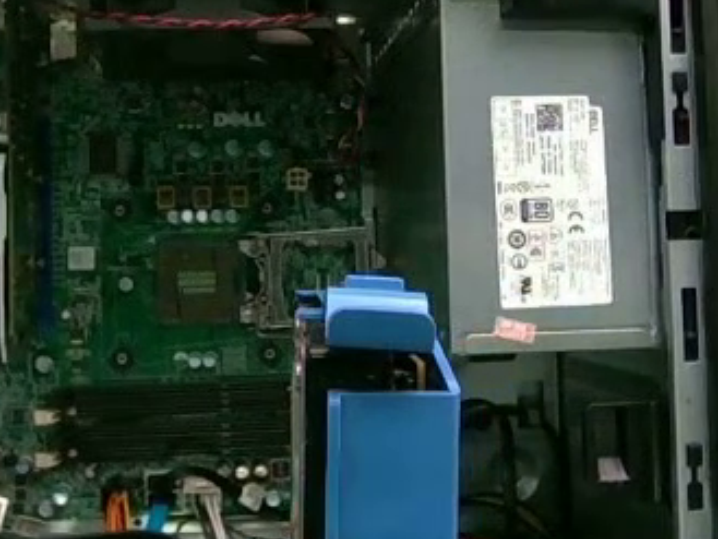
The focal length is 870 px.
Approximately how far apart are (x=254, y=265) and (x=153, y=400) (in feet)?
0.277

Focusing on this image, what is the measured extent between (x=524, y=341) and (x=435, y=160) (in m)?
0.075

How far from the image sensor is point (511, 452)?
47.1 cm

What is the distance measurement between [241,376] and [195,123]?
0.132 m

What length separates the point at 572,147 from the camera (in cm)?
32.1

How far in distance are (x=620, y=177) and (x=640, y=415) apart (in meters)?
0.088

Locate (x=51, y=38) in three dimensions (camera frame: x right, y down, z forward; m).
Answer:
(-0.149, -0.112, 0.404)

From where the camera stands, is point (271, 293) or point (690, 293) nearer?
point (690, 293)

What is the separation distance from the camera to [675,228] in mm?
318

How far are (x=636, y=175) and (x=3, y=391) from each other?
0.312 m

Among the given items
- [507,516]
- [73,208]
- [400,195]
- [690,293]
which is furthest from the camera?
[507,516]

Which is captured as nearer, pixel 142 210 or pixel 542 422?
pixel 142 210

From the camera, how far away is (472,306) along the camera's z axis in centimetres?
31.5

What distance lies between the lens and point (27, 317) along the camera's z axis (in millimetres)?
382

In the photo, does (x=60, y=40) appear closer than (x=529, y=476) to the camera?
Yes

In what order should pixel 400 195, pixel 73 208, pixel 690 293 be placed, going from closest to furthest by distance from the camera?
pixel 690 293 < pixel 400 195 < pixel 73 208

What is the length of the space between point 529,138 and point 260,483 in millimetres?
225

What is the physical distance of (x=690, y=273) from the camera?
0.318 m

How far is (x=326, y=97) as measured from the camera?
447mm

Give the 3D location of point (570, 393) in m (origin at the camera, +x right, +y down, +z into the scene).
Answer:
(0.110, 0.065, 0.462)

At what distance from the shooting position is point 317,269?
44.6cm

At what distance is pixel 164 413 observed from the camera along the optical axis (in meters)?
0.432

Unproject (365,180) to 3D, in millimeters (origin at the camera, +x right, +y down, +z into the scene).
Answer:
(3, -47, 451)
